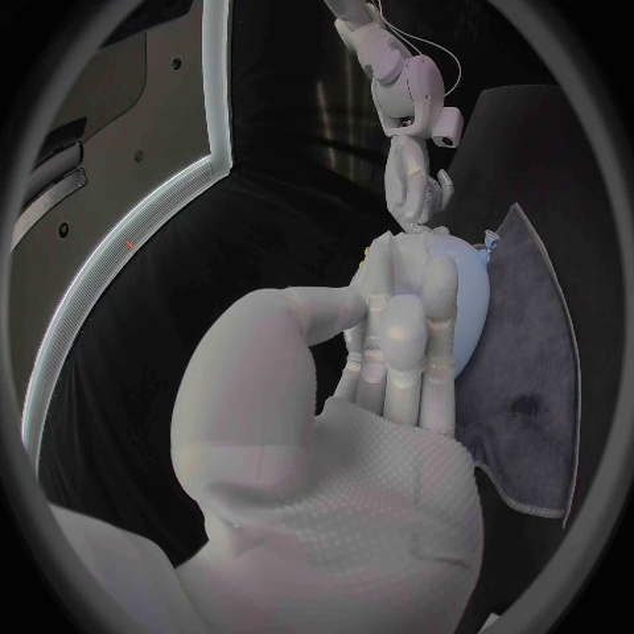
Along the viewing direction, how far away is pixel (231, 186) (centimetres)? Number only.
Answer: 123.3
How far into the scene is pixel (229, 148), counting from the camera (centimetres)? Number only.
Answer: 117.9
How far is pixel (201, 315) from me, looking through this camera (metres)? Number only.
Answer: 0.798
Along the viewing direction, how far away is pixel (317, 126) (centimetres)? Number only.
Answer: 92.8
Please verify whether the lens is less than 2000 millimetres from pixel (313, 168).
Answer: yes
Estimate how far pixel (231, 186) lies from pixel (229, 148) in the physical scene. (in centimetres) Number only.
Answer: 32.1
